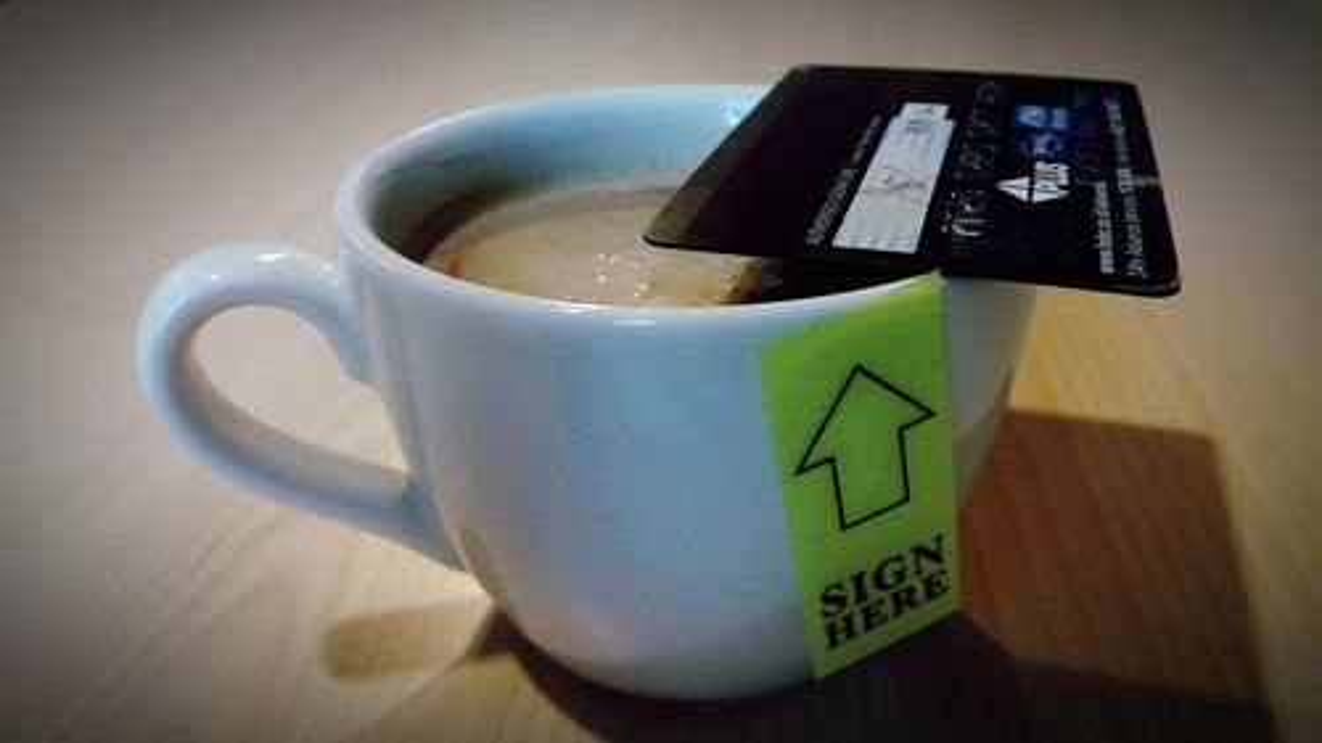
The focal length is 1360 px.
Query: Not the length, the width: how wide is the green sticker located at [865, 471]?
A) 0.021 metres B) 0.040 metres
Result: A) 0.021 metres
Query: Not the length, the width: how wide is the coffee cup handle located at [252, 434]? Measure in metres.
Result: 0.029 metres.
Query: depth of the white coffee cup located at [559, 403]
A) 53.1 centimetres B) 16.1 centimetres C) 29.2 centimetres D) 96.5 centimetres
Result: B) 16.1 centimetres
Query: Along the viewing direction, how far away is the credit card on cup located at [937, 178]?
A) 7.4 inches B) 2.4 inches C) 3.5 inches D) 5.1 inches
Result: A) 7.4 inches
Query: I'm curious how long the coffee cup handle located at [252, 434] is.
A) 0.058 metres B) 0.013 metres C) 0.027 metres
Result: A) 0.058 metres
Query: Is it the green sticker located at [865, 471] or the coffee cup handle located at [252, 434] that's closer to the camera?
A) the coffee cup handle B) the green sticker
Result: B) the green sticker
